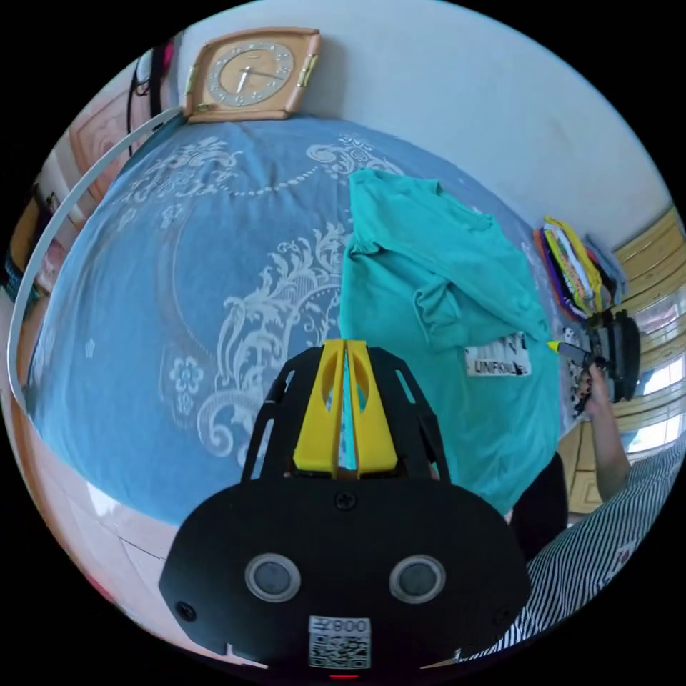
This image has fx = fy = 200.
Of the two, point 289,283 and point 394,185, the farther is point 394,185.
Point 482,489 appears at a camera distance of 35.1 cm.
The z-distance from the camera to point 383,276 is 38.7 cm.
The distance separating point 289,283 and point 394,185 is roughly 49.3 cm.
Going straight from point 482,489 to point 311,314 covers 57.2 cm.
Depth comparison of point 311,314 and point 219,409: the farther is point 311,314.
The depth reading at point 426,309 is 38.7 cm.
